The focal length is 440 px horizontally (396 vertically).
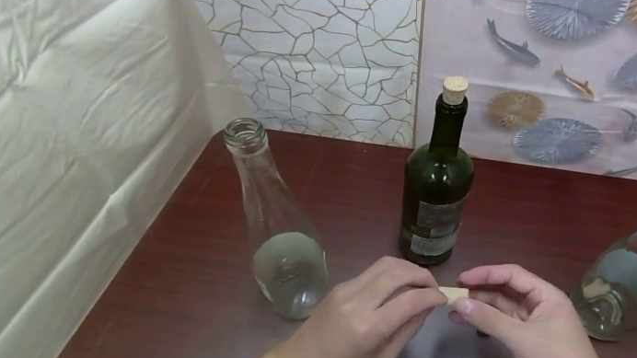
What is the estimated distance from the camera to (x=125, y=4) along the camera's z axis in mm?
506

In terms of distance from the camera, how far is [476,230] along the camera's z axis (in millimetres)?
614

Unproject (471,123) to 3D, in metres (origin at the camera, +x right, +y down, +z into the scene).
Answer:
(0.226, -0.092, 0.630)

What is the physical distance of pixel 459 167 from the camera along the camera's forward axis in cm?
44.2

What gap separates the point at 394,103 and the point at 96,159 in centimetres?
36.9

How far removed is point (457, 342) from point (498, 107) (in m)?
0.34

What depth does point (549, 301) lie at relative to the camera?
342 millimetres

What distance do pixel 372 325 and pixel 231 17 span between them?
16.96 inches

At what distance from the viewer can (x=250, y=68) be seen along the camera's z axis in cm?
64.7

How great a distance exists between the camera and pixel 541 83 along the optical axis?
0.51 metres

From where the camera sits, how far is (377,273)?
14.41 inches

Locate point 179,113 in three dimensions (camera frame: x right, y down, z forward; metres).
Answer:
(-0.189, -0.103, 0.663)

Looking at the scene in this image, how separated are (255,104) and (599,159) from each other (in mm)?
544

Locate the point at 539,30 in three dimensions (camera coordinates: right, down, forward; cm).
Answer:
(24.3, -18.3, 44.9)

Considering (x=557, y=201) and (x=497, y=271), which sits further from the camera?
(x=557, y=201)

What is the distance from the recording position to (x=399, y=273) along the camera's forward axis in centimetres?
35.6

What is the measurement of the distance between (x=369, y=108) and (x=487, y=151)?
203 millimetres

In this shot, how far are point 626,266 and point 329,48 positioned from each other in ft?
1.47

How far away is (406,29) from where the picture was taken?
0.52 metres
